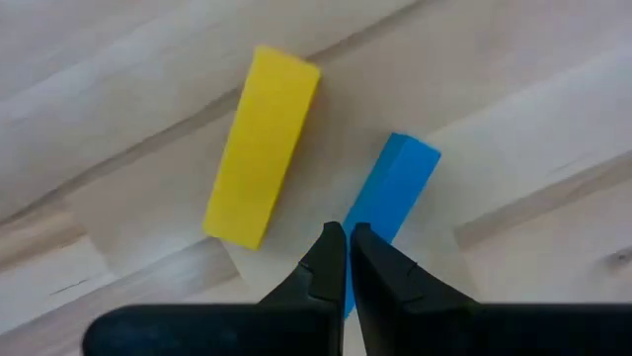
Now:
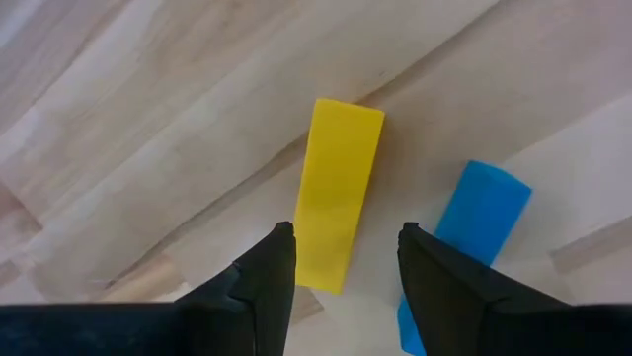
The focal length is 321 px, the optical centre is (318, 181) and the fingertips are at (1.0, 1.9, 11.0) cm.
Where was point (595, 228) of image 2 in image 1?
[499, 205]
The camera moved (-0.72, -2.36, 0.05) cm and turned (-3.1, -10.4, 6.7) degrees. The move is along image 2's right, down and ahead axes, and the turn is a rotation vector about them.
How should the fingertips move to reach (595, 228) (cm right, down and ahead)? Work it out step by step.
Match in image 1: (499, 205)
Lens distortion: small
Corrected for the turn = (499, 205) rotated by (3.1, 10.4, -6.7) degrees = (586, 162)
Disparity in y = 162 - 228 = -66 px
Pixels from centre = 162 - 181 = -19 px
Depth = (focal length * move down - pixels from centre * move ahead) / disparity = (321 * (-2.36) - (-19) * 0.05) / (-66) = (-757.56 - (-0.95)) / (-66) = -756.61 / (-66) = 11.5 cm
Right of the camera ≈ 10.1 cm
Down from the camera ≈ 1.7 cm
From the fingertips = (right, down, depth) - fingertips = (10.1, 1.7, 11.5) - (1.0, 1.9, 11.0) = (9.1, -0.2, 0.5) cm
Between the fingers? no
